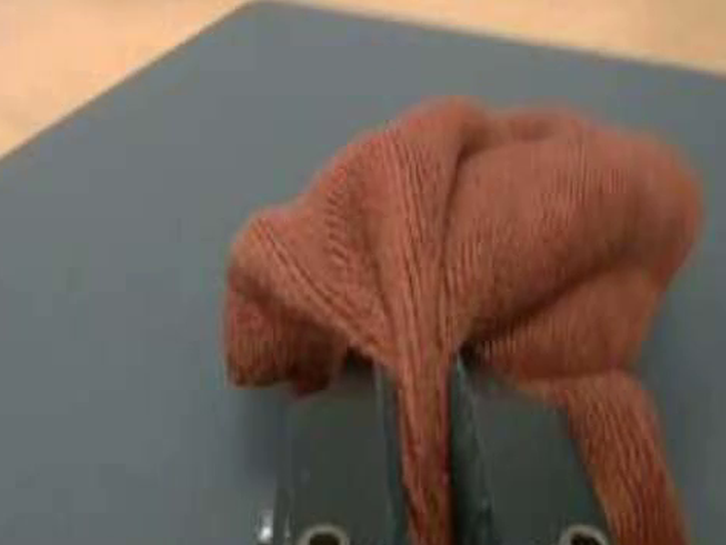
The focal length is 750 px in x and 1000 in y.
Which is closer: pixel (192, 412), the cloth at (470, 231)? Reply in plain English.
Measured from the camera, the closer of pixel (192, 412) and the cloth at (470, 231) is the cloth at (470, 231).
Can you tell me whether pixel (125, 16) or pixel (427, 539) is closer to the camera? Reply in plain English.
Looking at pixel (125, 16) and pixel (427, 539), what sits nearer the lens is pixel (427, 539).
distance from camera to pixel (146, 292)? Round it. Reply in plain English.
Pixel (146, 292) has a depth from the camera of 0.26m.
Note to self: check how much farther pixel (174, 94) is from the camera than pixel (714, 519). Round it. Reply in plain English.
Pixel (174, 94) sits deeper in the scene than pixel (714, 519), by 0.21m.
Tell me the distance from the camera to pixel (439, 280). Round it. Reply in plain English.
The distance between the lens and pixel (439, 280) is 0.13m.
